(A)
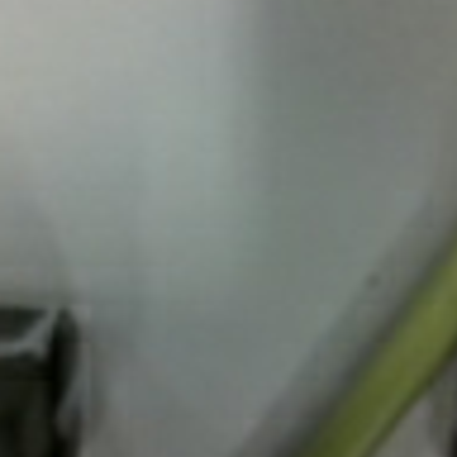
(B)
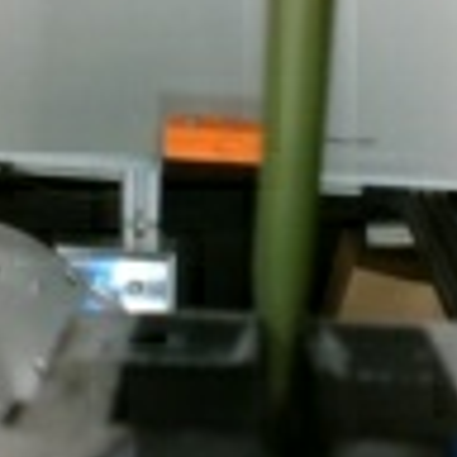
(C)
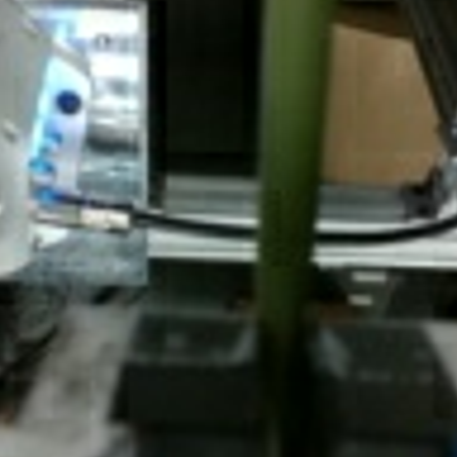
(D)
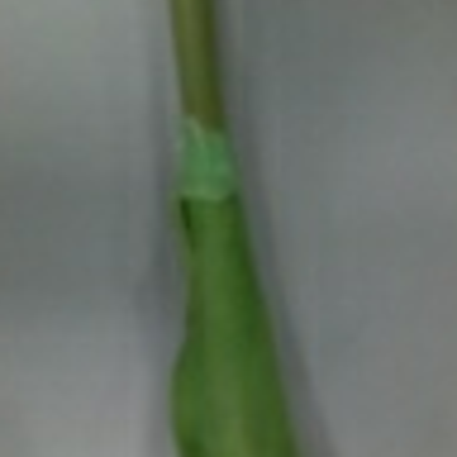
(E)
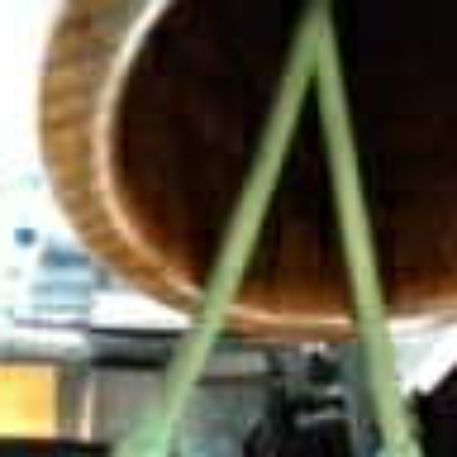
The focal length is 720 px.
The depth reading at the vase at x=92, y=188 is 0.092 meters.
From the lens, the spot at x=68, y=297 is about 0.536 meters away.
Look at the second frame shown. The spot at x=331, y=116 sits 0.317 meters from the camera.
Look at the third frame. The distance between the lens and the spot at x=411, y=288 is 1.730 meters.
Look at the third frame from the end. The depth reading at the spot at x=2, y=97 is 0.391 meters.
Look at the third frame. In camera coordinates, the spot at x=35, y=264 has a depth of 0.578 meters.
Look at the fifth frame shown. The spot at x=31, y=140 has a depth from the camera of 0.362 meters.
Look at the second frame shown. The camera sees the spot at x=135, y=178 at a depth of 0.470 meters.
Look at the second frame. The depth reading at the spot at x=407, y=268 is 1.192 meters.
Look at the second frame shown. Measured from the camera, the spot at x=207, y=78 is 0.313 meters away.
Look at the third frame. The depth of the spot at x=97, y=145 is 0.492 meters.
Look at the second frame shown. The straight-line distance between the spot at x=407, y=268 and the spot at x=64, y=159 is 0.941 meters.
